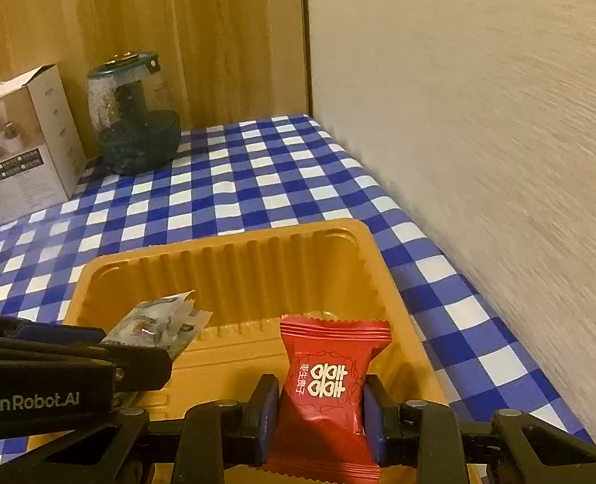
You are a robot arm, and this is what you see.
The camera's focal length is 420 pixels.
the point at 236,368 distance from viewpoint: 28.7 centimeters.
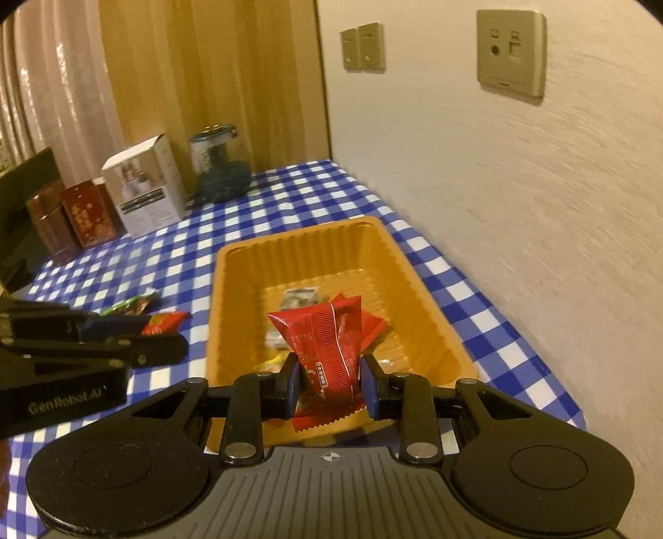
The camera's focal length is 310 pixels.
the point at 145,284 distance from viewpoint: 45.6 centimeters.
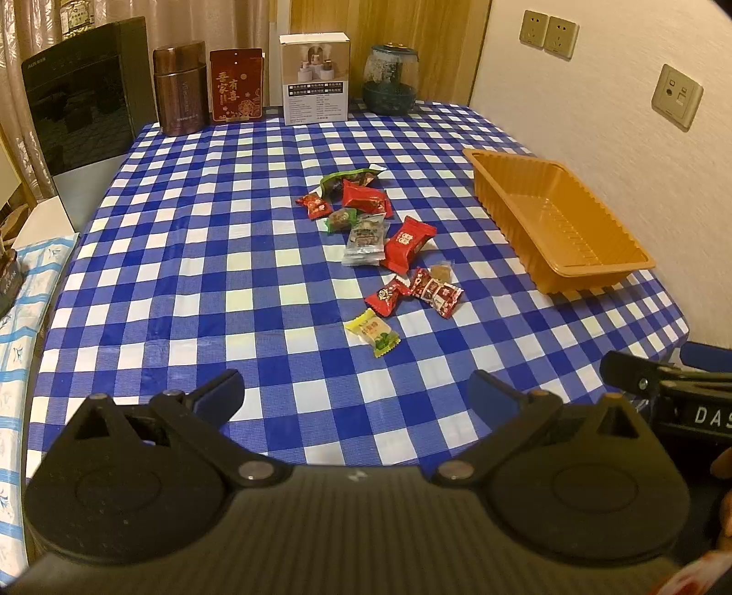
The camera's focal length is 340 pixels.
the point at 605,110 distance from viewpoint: 43.6 centimeters.
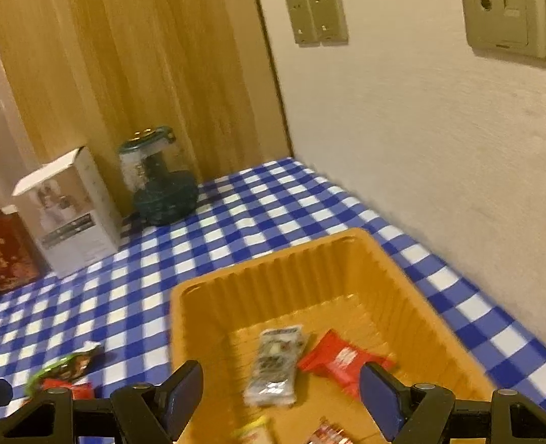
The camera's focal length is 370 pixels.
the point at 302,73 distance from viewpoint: 62.6 centimeters.
